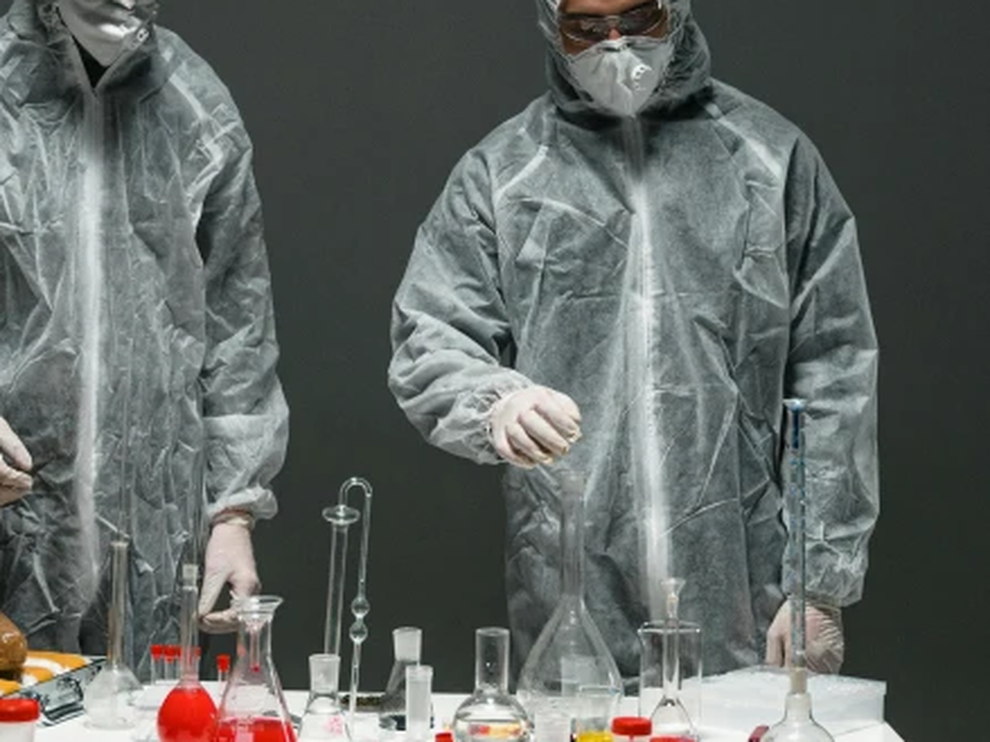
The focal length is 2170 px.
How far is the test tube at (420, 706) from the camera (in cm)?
254.5
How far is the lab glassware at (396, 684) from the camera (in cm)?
264.6
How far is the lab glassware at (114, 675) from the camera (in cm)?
262.5
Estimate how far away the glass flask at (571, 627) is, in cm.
259.0
